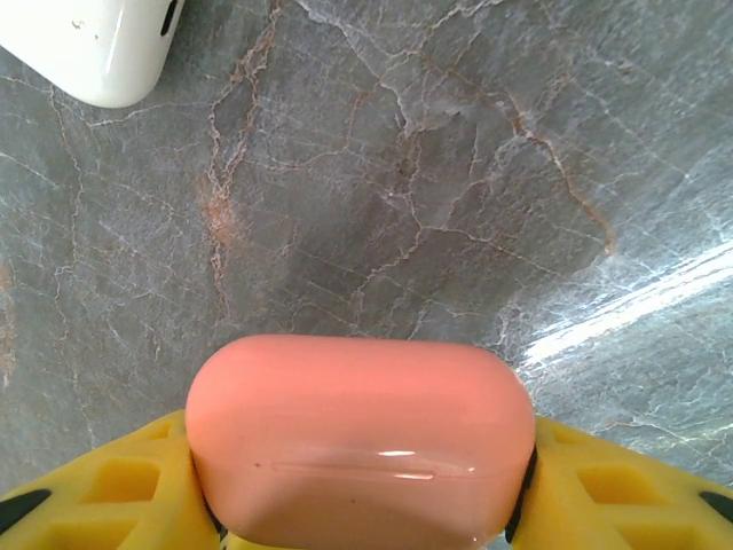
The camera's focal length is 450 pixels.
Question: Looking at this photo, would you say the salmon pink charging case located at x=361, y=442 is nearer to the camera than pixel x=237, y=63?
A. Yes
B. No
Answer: A. Yes

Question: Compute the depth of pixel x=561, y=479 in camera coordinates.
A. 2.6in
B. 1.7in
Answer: A. 2.6in

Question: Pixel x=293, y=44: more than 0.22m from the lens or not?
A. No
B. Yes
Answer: A. No

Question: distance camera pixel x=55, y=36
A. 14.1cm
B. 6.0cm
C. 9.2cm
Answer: C. 9.2cm

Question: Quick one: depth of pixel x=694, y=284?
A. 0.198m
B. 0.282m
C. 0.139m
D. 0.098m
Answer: D. 0.098m

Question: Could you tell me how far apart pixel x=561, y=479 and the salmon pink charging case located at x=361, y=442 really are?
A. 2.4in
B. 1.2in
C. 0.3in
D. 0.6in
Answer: B. 1.2in

